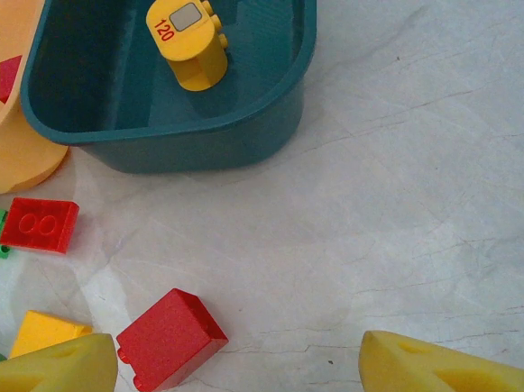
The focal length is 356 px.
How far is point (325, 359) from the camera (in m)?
0.173
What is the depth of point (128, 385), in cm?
19.3
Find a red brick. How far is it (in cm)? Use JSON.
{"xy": [171, 340], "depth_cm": 16.4}
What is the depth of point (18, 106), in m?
0.201
